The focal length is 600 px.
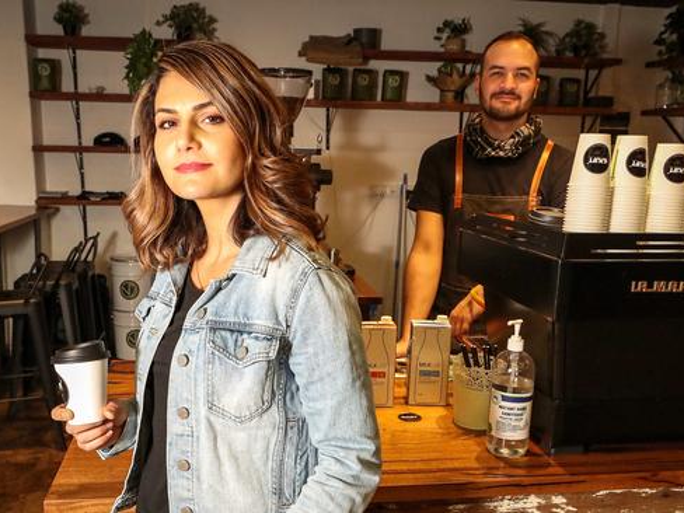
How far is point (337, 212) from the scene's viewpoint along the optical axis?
15.3 feet

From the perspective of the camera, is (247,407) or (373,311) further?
(373,311)

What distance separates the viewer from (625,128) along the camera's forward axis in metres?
4.46

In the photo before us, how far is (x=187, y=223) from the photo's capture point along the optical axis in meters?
1.06

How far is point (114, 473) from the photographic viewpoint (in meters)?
1.08

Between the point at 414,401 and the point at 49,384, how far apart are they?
2.35 m

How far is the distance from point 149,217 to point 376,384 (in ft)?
2.01

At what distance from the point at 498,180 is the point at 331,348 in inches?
62.6

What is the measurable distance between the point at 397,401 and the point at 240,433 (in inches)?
24.7

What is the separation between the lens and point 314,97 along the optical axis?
4288mm

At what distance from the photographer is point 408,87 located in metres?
4.56

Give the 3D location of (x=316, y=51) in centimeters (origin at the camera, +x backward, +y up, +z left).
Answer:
(-400, 136, 17)

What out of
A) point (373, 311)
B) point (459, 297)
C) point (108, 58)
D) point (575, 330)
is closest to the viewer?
point (575, 330)

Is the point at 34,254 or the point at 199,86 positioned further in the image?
the point at 34,254

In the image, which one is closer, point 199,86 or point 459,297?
point 199,86

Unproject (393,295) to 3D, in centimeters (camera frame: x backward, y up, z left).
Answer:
(-485, -31, -41)

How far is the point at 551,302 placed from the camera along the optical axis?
1078 mm

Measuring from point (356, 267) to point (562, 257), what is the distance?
3753 mm

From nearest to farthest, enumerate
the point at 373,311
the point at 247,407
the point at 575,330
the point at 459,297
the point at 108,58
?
the point at 247,407 < the point at 575,330 < the point at 459,297 < the point at 373,311 < the point at 108,58

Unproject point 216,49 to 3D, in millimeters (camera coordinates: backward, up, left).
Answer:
(-860, 297, 181)

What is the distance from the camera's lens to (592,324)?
1080mm

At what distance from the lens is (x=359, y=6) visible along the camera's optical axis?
14.5 feet

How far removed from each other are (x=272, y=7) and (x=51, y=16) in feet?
5.12
